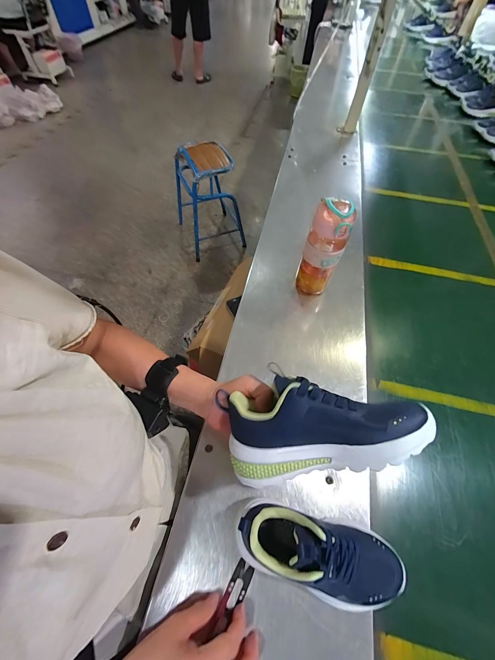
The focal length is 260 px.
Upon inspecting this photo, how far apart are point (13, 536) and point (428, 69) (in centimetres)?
224.4

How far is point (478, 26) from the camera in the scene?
1.404m

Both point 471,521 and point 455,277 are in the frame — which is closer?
point 471,521

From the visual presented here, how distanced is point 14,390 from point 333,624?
16.93 inches

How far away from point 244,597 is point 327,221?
0.544 m

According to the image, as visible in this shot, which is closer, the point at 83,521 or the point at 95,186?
the point at 83,521

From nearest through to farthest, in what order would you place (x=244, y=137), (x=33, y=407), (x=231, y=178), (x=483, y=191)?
(x=33, y=407) → (x=483, y=191) → (x=231, y=178) → (x=244, y=137)

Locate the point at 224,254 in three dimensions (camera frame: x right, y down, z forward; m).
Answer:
(-0.137, -0.444, 1.509)

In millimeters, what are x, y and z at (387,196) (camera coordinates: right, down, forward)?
(452, -432, 826)

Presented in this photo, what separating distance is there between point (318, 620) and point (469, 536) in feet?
0.838

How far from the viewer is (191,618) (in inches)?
10.75

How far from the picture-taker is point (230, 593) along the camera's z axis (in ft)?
1.022

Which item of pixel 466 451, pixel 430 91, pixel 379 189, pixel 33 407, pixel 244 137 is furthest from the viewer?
pixel 244 137

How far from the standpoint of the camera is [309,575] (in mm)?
260

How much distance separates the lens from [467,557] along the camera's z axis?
365 millimetres

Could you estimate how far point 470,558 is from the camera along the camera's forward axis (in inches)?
14.37

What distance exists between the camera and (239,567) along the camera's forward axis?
325 mm

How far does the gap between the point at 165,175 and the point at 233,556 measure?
213.0 cm

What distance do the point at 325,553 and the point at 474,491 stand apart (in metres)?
0.308

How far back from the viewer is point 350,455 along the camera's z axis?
0.799ft

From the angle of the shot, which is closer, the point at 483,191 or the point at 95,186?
the point at 483,191

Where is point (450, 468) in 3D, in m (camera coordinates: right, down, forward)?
(0.330, 0.226, 0.415)

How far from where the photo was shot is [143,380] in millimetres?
347
